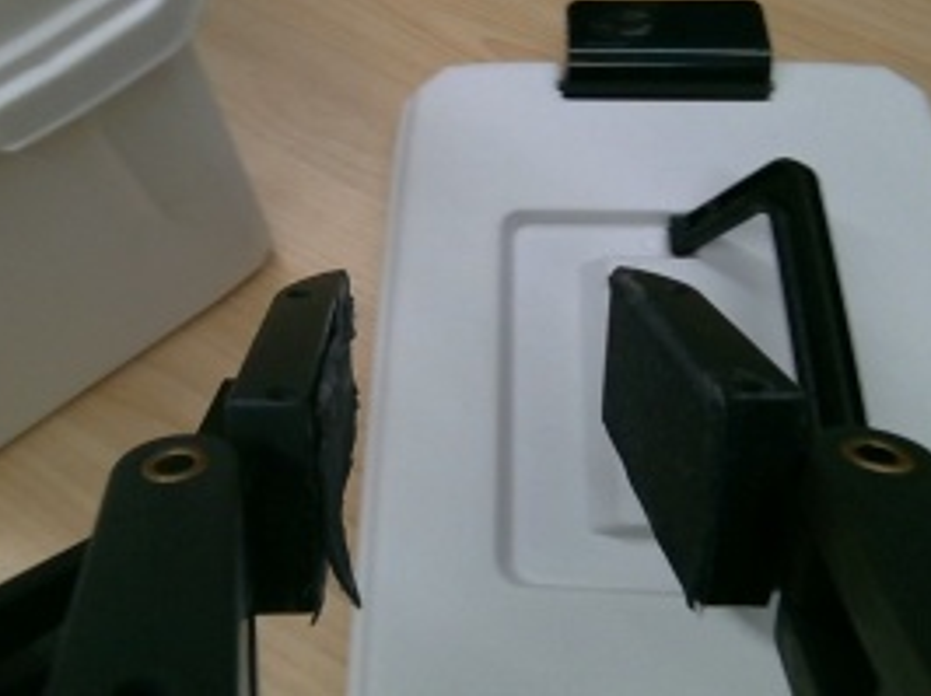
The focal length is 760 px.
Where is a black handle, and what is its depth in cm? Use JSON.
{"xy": [785, 229], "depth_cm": 18.3}
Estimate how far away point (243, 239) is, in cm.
24.0
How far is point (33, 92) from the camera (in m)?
0.14
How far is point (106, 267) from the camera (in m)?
0.20
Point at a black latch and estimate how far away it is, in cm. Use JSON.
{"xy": [666, 50], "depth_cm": 25.3}
